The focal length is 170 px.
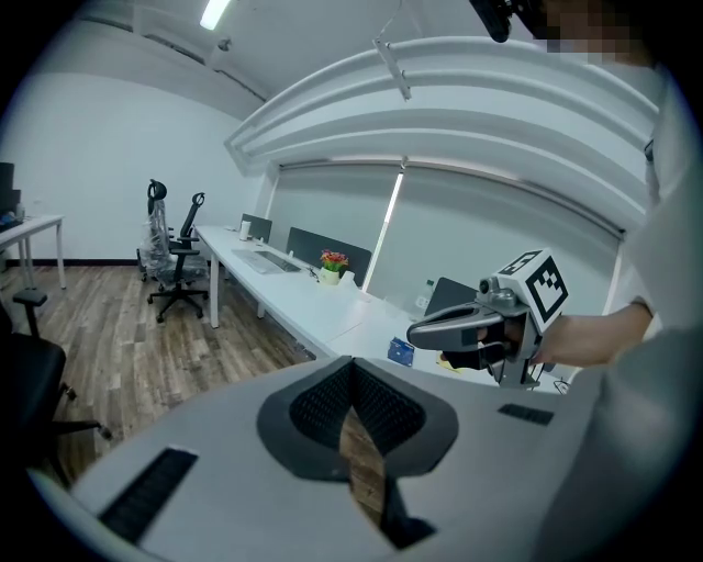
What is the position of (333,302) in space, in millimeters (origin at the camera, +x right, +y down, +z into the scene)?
(-78, 109, 727)

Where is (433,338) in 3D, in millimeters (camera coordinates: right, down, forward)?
(93, 69, 170)

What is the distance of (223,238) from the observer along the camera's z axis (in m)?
1.291

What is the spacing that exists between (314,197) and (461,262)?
4.947 feet

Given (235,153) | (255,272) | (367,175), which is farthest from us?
(235,153)

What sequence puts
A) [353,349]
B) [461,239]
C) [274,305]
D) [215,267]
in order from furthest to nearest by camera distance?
[215,267] → [461,239] → [274,305] → [353,349]

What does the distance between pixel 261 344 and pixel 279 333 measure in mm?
243

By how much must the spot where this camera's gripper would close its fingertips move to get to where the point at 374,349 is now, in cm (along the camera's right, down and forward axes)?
(6.1, 16.2, 36.2)

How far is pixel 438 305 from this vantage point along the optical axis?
0.780m

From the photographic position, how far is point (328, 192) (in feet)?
5.061

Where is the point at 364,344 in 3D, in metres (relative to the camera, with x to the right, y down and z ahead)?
(0.040, 0.203, 0.487)

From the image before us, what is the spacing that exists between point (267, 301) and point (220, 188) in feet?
8.870

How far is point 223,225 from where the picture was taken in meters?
2.266

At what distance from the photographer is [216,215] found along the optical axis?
2.132 metres

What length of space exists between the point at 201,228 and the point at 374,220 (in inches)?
74.35

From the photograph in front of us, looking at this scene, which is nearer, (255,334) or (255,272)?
(255,272)

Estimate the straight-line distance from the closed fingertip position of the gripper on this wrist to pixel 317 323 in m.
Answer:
0.442

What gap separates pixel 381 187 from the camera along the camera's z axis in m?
1.247

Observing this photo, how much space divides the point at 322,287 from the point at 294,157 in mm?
1766

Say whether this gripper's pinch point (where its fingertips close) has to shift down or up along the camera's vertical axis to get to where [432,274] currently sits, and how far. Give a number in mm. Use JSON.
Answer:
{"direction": "up", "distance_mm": 73}

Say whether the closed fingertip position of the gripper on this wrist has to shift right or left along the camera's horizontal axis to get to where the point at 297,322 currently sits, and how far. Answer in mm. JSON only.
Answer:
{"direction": "left", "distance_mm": 176}

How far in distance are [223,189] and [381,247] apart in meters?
2.662

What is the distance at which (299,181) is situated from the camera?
5.880 ft

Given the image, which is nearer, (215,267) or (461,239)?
(461,239)

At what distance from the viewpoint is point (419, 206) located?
43.28 inches

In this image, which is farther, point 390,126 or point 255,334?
point 255,334

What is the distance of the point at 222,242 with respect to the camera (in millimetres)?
1177
